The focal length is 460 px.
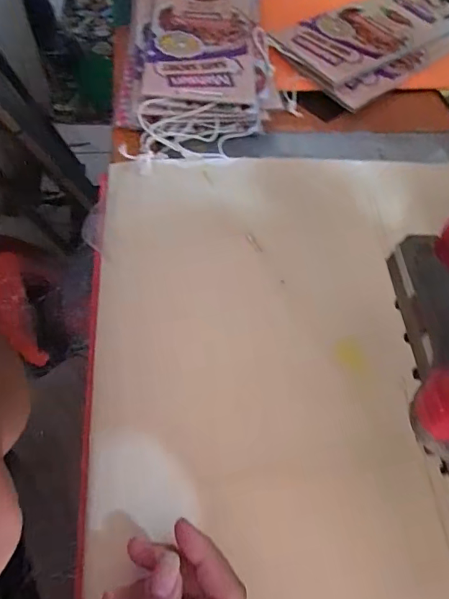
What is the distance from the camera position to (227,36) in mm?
565

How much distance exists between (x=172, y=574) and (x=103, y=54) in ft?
7.412

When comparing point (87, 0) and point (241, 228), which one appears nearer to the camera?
point (241, 228)

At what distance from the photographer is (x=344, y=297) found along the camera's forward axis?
0.443 m

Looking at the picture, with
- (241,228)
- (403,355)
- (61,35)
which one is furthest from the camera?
(61,35)

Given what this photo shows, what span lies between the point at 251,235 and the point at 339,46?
0.325 meters

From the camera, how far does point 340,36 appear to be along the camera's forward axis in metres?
0.594

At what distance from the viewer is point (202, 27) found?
1.878ft

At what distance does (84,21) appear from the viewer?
223.1 centimetres

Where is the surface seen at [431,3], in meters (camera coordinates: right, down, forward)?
(0.334, -0.476, 0.684)

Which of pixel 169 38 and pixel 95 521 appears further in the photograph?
pixel 169 38

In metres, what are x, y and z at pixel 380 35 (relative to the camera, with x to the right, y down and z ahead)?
(0.222, -0.375, 0.613)

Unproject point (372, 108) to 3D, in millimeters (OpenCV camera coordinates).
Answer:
(190, -246, 564)

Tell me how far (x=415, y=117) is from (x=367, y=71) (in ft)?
0.289

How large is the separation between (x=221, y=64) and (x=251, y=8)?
15.9 centimetres

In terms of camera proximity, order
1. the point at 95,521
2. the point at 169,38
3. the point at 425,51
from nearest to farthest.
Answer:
the point at 95,521
the point at 169,38
the point at 425,51

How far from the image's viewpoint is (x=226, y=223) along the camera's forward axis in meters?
0.471

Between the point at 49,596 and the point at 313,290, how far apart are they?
0.352 metres

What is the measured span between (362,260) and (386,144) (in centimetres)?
21.0

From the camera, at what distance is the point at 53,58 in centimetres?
218.2

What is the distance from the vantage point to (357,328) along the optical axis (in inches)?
17.02

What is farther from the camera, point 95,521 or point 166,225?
point 166,225

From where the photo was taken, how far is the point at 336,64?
562 mm
